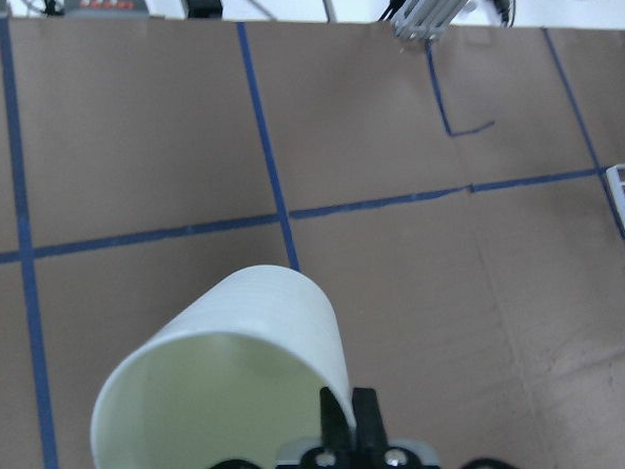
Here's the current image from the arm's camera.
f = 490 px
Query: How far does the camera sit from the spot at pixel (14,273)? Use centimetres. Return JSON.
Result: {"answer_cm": 41.8}
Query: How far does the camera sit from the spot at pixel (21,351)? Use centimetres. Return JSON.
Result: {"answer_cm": 40.3}
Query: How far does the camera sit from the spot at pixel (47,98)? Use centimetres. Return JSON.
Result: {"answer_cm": 47.3}
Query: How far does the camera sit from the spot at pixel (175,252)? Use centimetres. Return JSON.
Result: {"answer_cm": 46.9}
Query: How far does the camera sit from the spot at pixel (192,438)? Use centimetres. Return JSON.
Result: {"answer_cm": 18.5}
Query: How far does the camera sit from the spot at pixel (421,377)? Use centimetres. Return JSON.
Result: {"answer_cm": 51.3}
